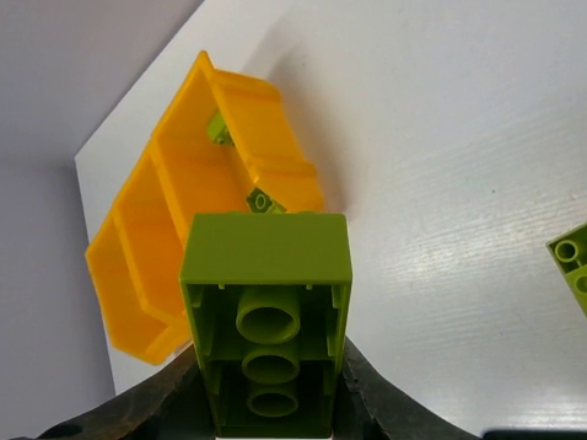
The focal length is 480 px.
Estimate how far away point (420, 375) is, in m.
0.376
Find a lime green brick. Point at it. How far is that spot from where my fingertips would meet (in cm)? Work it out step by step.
Where the fingertips would meet: pixel (275, 345), depth: about 14.9 cm
Lime green brick: pixel (265, 280), depth: about 9.1 cm
Ahead = object depth - fingertip depth = 9.1 - 14.9 = -5.8 cm
Right of the fingertips: about 0.0 cm
Down from the fingertips: about -1.9 cm
Total distance = sqrt(ahead^2 + right^2 + down^2) = sqrt((-5.8)^2 + 0.0^2 + (-1.9)^2) = 6.1 cm
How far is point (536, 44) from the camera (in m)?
0.290
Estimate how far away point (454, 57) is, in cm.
32.8
